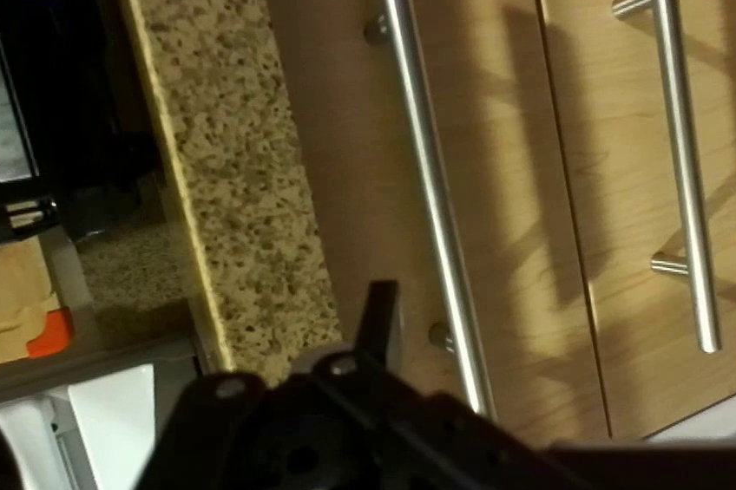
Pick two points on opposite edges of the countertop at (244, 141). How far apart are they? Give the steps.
Actual size ≈ 4.1 cm
Edges: (164, 159), (295, 130)
Apparent size = sqrt((295 - 164)^2 + (159 - 130)^2) = 134 px
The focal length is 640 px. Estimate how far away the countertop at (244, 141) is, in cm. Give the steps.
Distance from the camera = focal length * actual size / apparent size = 640 * 4.1 / 134 = 19.6 cm
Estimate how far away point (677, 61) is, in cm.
27.7
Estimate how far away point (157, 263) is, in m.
0.764
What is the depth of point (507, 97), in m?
0.281
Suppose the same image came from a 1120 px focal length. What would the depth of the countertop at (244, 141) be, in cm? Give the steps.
Distance from the camera = focal length * actual size / apparent size = 1120 * 4.1 / 134 = 34.3 cm
